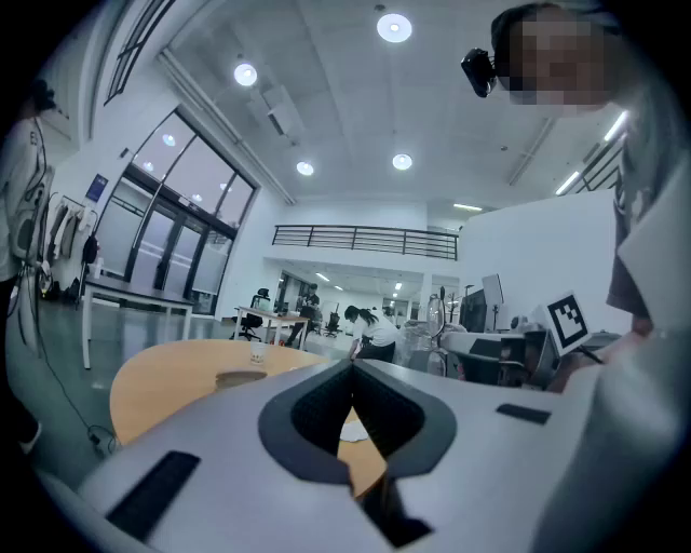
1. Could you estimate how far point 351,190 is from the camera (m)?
Depth: 5.341 m.
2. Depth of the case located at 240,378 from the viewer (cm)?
Around 41.1 cm.
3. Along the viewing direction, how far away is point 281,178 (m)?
Close to 5.185 m.
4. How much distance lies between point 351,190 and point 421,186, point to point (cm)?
236.1 cm or so.
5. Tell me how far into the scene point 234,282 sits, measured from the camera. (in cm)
Point 234,282 sits about 413.9 cm away.
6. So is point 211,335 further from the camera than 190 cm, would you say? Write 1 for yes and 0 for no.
1
